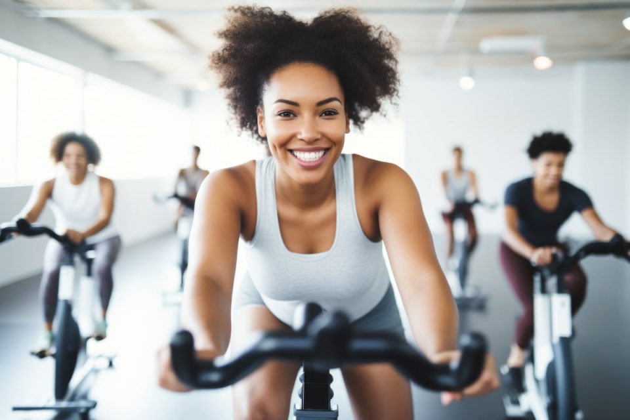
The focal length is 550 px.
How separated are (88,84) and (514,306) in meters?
6.03

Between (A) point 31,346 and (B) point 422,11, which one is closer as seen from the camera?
(A) point 31,346

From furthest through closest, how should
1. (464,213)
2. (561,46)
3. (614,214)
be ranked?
1. (614,214)
2. (561,46)
3. (464,213)

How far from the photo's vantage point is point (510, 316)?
458cm

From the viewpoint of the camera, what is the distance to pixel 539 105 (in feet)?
35.0

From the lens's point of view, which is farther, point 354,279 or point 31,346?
point 31,346

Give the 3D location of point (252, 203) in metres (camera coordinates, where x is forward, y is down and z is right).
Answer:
(1.36, -0.02, -0.15)

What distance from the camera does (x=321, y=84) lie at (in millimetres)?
1250

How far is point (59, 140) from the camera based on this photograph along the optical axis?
12.1ft

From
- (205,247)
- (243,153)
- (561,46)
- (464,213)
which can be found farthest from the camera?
(243,153)

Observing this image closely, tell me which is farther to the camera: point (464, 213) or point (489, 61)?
point (489, 61)

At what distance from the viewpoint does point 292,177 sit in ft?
4.17

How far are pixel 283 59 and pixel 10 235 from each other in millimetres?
1743

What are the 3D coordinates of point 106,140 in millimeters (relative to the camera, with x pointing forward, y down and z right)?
(8148, -1032, -3107)

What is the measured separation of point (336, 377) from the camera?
3.32 m

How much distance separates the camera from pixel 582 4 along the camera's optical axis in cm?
559

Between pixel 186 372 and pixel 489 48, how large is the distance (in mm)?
7054

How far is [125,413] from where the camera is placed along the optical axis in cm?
276

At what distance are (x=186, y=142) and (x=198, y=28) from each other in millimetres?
5607

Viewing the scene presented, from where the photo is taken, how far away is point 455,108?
34.9ft

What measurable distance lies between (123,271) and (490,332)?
13.4ft

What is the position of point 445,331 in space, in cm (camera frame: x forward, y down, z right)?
(105, 23, 25)

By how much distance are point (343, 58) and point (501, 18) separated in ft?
17.9
